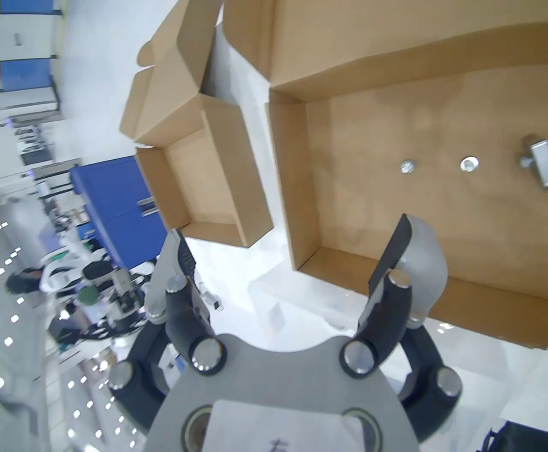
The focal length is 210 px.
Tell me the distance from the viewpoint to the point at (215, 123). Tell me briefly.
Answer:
27.9 cm from the camera.
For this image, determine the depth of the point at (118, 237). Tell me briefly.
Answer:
102.2 cm, roughly.
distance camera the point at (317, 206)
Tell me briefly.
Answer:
It's about 29.0 cm away.
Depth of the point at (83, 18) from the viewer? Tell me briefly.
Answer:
Depth: 218.6 cm.
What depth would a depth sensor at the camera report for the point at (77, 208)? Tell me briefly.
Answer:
The point at (77, 208) sits about 106.3 cm away.
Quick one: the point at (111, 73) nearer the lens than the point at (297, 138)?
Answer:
no
